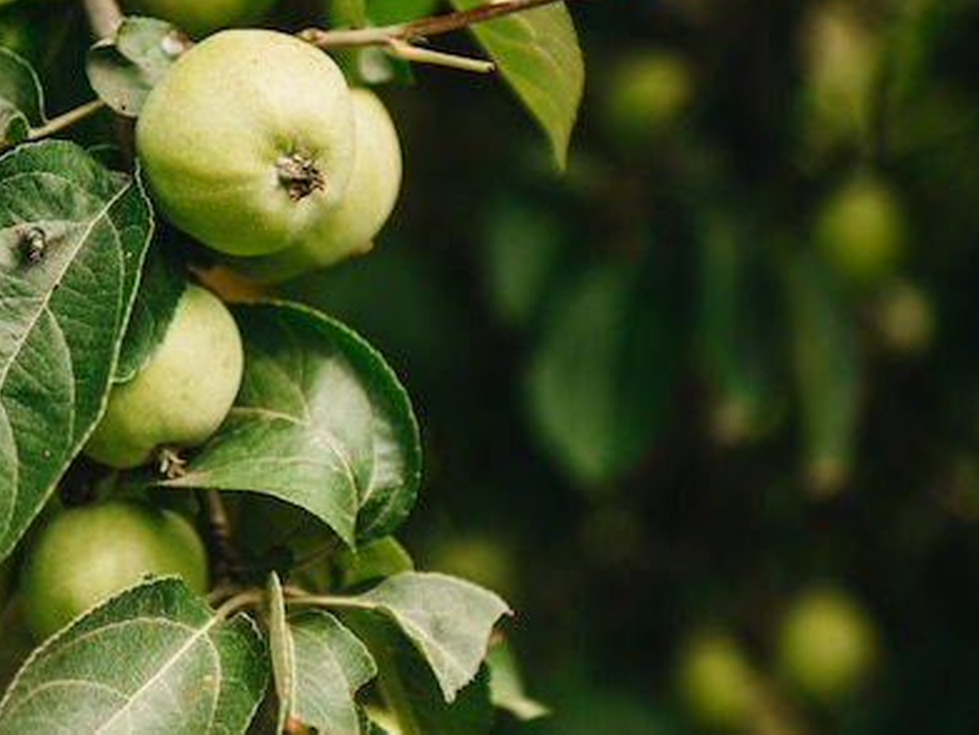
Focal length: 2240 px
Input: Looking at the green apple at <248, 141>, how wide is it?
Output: I'd say 4.5 cm.
